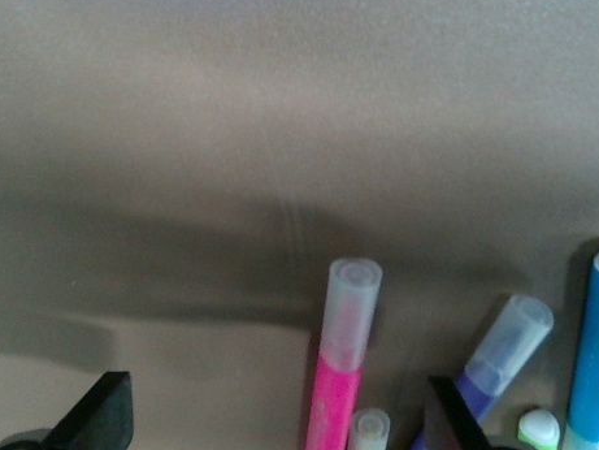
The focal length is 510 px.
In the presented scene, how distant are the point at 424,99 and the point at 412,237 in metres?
0.04

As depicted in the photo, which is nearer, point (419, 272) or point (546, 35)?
point (546, 35)

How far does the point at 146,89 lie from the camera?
0.11 metres

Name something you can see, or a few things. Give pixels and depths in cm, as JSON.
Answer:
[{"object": "pink marker", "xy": [335, 393], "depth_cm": 16.9}]

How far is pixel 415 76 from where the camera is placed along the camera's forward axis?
11.8cm

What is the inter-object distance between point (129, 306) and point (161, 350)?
0.02m

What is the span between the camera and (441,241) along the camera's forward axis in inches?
5.82

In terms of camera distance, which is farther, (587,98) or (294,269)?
(294,269)

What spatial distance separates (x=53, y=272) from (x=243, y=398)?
79mm

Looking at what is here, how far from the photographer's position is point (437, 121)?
125 mm

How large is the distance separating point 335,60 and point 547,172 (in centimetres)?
6.9

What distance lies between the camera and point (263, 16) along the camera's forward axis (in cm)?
10.7

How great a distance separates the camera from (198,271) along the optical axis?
0.478ft

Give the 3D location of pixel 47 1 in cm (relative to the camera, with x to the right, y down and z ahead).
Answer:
(-5.1, -4.5, 10.2)

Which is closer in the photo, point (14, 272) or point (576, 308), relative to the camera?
point (14, 272)

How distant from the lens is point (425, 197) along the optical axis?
13.8cm

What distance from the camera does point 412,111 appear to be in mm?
123

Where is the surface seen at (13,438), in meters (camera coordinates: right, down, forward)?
(-0.098, 0.073, 0.175)
